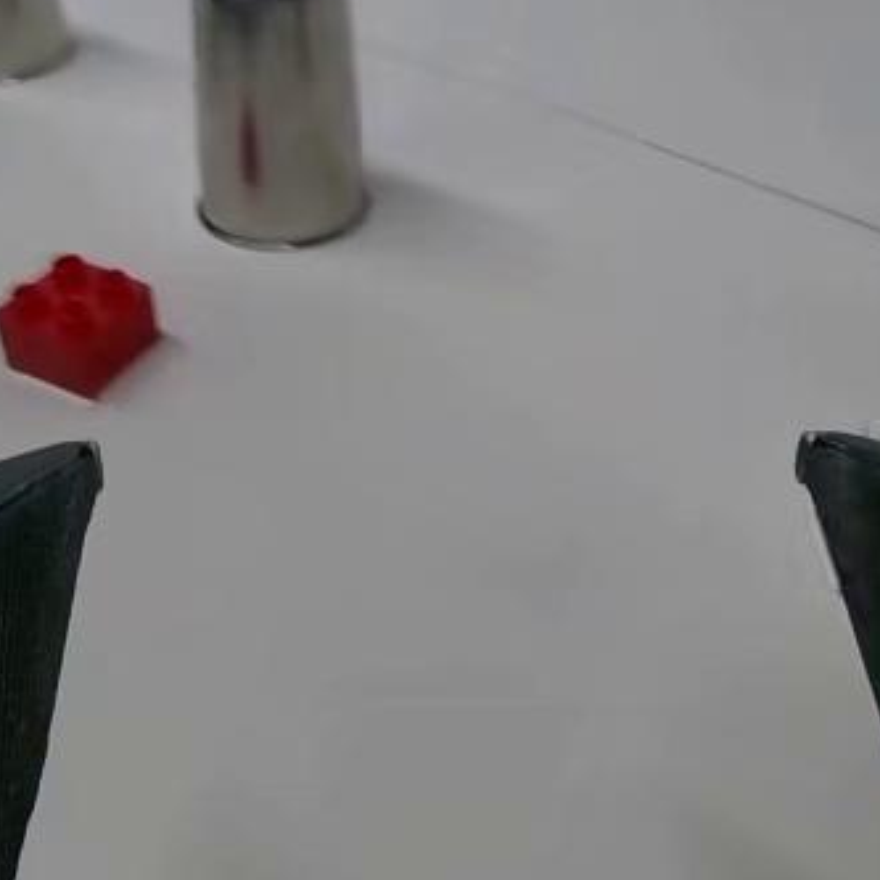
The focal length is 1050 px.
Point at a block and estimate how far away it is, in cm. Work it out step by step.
Location: (72, 326)
Endpoints: (24, 372), (126, 276)
Span in pixels = √((126 − 24)² + (372 − 276)²) = 140 px
Actual span ≈ 3.6 cm
Depth = focal length × actual span / span in pixels = 1050 × 3.6 / 140 = 27.0 cm
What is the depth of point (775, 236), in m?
0.324
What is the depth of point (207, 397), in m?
0.268
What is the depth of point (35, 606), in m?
0.084
